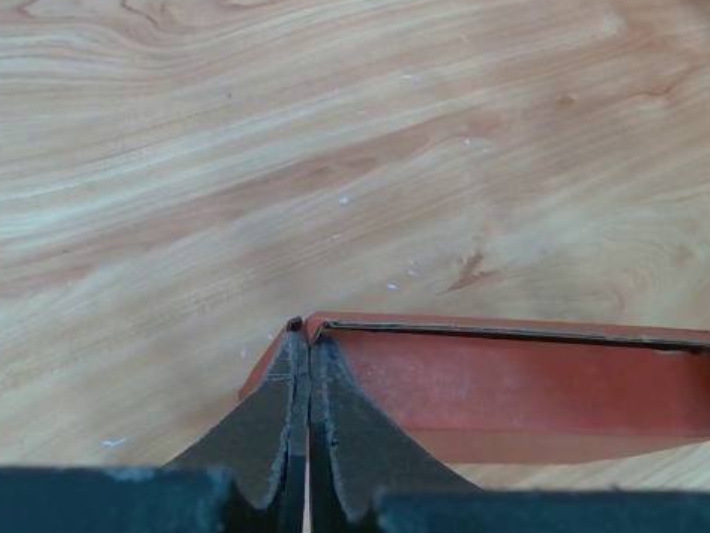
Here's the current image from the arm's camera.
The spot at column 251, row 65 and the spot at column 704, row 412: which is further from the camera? the spot at column 251, row 65
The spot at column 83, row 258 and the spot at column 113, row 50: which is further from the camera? the spot at column 113, row 50
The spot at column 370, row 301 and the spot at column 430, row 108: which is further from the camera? the spot at column 430, row 108
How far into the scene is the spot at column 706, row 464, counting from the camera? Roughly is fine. 27 centimeters
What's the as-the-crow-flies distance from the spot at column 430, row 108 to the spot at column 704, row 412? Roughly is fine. 17 centimeters
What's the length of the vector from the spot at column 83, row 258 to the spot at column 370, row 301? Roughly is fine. 11 centimeters
